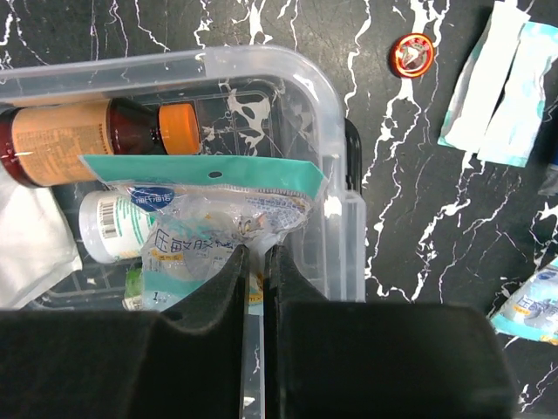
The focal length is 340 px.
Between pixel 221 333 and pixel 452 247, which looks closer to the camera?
pixel 221 333

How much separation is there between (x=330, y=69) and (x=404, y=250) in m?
0.146

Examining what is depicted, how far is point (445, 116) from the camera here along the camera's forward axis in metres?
0.232

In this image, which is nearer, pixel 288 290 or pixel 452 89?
pixel 288 290

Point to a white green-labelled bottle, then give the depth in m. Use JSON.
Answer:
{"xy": [100, 229], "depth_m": 0.193}

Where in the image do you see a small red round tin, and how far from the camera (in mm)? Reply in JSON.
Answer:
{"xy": [411, 54], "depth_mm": 210}

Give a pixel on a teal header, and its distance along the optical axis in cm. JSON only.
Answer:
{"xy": [210, 169], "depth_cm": 11.7}

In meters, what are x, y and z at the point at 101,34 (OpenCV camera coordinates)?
(-0.104, -0.104, 0.198)

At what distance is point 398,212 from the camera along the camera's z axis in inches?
10.06

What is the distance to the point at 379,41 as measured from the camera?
0.212 meters

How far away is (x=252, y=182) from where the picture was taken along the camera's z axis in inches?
4.85

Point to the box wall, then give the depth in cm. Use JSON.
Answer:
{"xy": [336, 131], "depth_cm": 11.1}

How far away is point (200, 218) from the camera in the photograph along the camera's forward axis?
133 mm

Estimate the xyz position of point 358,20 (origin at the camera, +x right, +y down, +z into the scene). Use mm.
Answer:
(48, -117, 207)

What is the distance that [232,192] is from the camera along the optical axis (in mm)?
127

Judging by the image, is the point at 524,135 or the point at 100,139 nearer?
the point at 100,139

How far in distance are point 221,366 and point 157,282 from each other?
100 mm

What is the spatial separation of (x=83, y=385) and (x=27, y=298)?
8.88 inches

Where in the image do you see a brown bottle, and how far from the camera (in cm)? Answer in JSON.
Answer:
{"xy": [79, 144], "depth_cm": 17.6}

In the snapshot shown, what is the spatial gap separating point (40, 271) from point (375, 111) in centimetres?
23.8

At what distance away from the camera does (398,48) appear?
0.682 feet

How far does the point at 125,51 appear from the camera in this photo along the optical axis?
0.666ft
